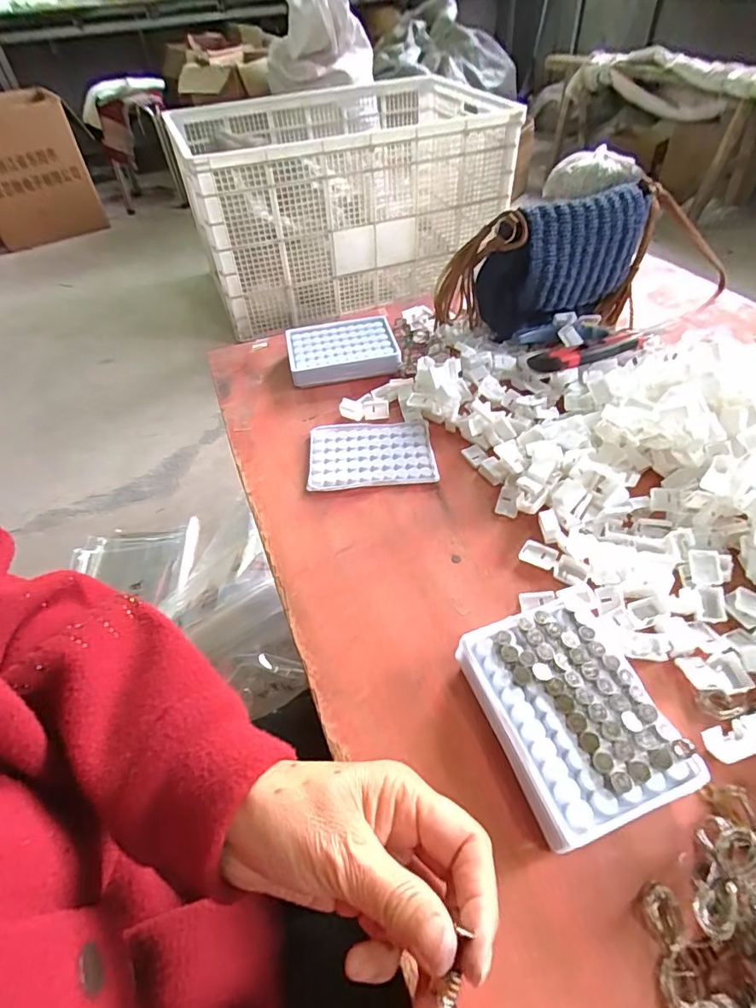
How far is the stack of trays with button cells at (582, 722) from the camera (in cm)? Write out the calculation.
Edge pixels: (528, 609), (633, 821)
Physical span ≈ 15.0 cm
Span in the image = √((633 - 528)² + (821 - 609)²) = 237 px
Focal length ≈ 510 px
Depth = focal length · physical span / span in the image = 510 · 15.0 / 237 = 32.3 cm
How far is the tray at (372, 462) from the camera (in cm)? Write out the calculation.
Edge pixels: (308, 460), (433, 450)
Physical span ≈ 12.8 cm
Span in the image = √((433 - 308)² + (460 - 450)²) = 125 px
Depth = focal length · physical span / span in the image = 510 · 12.8 / 125 = 52.2 cm
